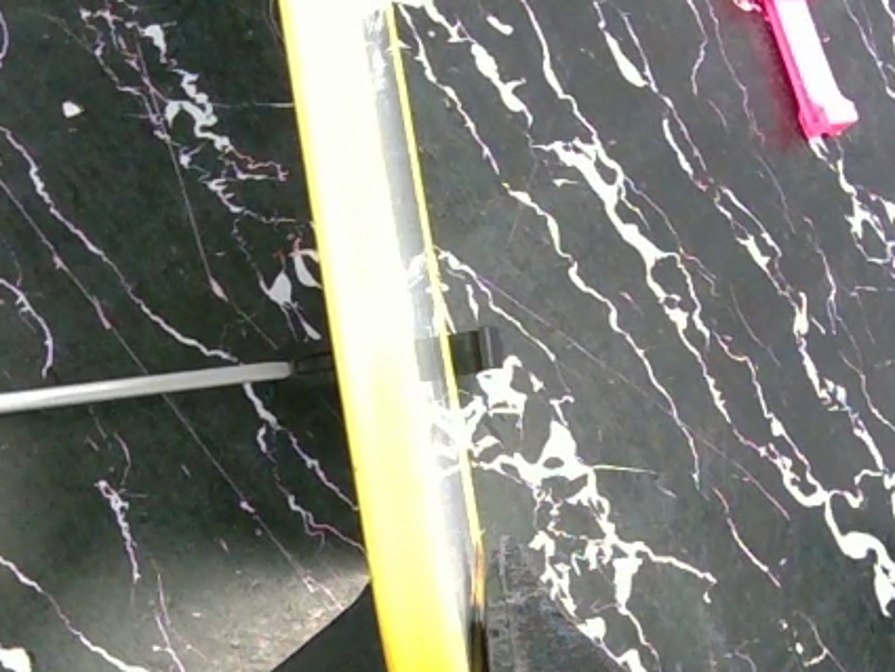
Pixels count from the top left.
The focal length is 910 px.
Input: left or right to line up w/ the thin metal rod at [106, 388]?
Output: left
Input: Compute the distance along the gripper's forward axis from the finger tips to the thin metal rod at [106, 388]. In meters, please. Just the number.
Output: 0.081
Input: How far off are the gripper fingertips from the whiteboard at [386, 285] in meters? Just the number.
Output: 0.084
